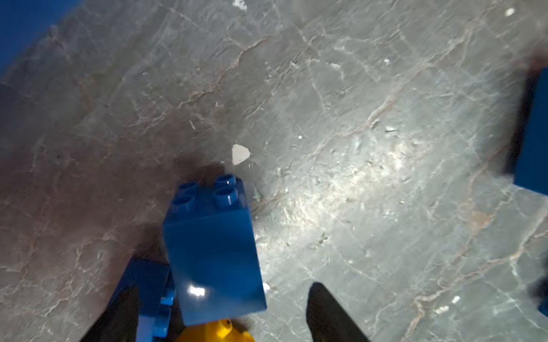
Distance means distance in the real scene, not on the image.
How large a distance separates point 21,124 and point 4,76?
0.78 inches

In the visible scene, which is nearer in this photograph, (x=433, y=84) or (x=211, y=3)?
(x=211, y=3)

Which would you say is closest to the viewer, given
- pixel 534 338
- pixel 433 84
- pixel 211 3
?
pixel 211 3

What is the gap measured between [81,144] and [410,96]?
0.480 feet

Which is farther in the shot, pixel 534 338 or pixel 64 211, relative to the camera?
pixel 534 338

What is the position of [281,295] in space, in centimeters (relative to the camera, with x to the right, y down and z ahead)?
(0.2, 5.6, 14.9)

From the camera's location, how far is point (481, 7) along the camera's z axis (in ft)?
0.424

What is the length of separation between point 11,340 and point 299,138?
171mm

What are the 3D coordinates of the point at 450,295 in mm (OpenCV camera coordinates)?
(84, 56, 165)

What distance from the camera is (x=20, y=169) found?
10.9 cm

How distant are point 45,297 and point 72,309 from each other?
0.014 meters

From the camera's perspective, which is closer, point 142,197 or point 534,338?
point 142,197

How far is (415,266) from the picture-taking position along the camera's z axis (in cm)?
15.7

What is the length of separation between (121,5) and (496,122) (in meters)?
0.170

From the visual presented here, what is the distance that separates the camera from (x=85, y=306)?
0.132m

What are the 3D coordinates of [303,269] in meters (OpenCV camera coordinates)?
(0.012, 0.044, 0.147)

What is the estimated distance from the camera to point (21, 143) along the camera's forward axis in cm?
10.6

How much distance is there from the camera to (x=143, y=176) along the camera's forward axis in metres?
0.121

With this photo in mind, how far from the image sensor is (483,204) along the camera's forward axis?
15.4 cm

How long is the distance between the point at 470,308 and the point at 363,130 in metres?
0.104

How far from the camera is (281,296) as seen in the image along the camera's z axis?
149 millimetres

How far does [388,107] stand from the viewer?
0.133 m

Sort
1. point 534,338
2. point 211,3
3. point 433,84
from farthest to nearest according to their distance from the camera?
point 534,338
point 433,84
point 211,3
